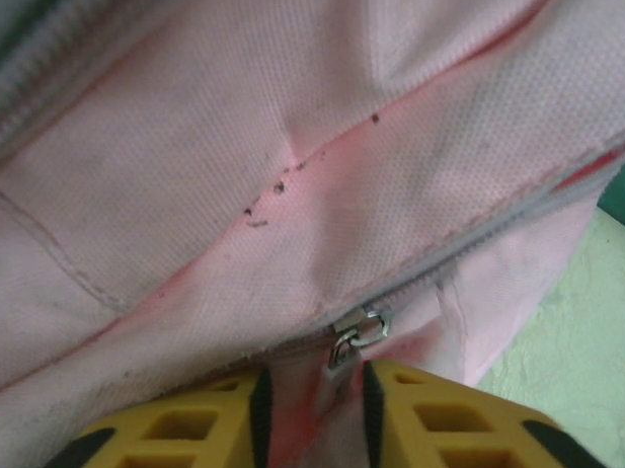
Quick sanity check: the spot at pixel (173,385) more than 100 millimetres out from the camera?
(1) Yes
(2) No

(2)

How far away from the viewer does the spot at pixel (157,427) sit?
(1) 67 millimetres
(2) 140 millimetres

(1)

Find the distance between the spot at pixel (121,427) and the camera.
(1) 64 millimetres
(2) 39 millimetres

(1)

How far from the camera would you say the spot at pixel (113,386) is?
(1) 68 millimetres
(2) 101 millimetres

(1)

